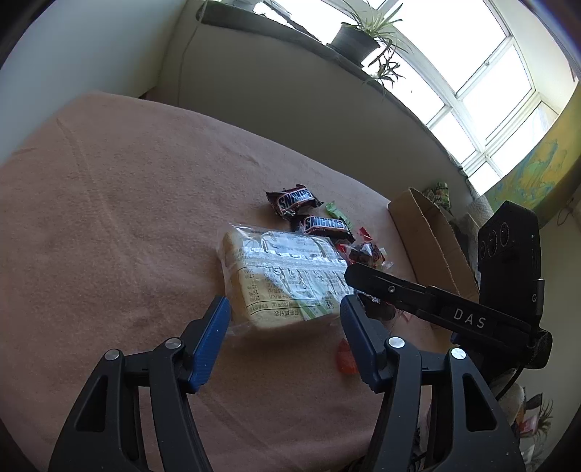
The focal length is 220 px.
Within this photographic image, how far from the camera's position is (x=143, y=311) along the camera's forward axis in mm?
124

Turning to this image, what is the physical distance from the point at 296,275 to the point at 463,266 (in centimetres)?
42.9

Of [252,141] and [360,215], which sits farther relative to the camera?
[360,215]

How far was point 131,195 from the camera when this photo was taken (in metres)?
0.164

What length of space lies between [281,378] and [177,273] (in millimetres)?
112

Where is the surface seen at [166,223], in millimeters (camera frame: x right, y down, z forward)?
(-101, -15, 170)

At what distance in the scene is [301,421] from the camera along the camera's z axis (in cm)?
13.1

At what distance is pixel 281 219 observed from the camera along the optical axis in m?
0.243

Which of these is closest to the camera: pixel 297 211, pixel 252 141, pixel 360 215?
pixel 297 211

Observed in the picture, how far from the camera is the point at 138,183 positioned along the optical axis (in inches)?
6.82

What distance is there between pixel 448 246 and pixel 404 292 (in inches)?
16.23

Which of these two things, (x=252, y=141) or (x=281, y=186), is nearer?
(x=281, y=186)

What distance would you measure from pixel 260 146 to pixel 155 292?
249 mm

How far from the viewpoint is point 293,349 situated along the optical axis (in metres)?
0.165

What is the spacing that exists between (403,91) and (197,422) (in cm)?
179.7

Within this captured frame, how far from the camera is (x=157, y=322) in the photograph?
0.125 metres

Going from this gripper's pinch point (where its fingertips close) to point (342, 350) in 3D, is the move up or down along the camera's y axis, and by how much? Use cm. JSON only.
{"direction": "down", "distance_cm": 6.4}

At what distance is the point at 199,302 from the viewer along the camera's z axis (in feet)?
0.492

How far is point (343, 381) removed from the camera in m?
0.167

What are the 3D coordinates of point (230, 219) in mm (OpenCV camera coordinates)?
(-53, -21, 208)

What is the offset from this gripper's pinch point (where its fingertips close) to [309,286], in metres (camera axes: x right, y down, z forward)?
(0.017, -0.001, 0.034)

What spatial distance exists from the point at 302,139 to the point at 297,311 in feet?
2.281

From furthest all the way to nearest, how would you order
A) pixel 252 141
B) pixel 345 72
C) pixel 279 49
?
pixel 345 72 → pixel 279 49 → pixel 252 141

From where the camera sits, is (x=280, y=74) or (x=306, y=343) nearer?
(x=306, y=343)

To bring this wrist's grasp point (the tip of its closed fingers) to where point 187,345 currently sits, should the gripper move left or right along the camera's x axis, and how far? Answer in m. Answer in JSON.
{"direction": "left", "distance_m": 0.039}

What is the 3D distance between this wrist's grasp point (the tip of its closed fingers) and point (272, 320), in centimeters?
2.0

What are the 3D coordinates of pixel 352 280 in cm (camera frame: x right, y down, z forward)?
(4.9, 2.9, 15.9)
